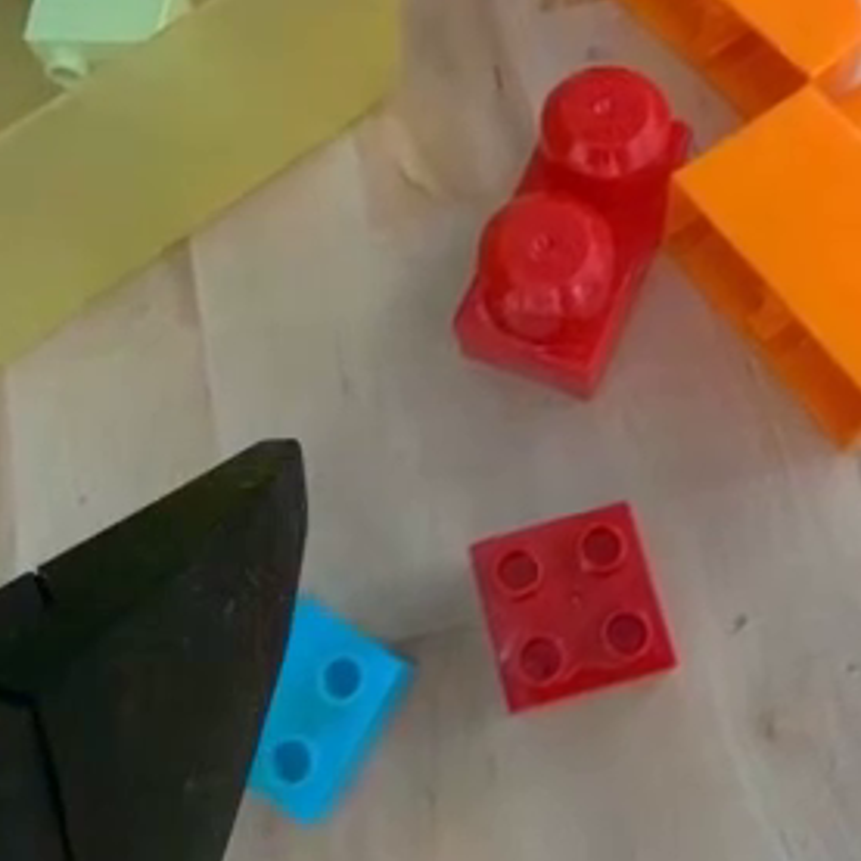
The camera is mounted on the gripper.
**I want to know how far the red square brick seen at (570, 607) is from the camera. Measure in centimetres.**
18.6 centimetres.

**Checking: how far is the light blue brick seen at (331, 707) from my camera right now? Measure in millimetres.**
182 millimetres.

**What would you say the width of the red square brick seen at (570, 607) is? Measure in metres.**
0.031 metres.

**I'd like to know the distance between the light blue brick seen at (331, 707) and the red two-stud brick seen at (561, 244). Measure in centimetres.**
9.5 centimetres.

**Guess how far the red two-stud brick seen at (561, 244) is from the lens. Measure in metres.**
0.195 metres.

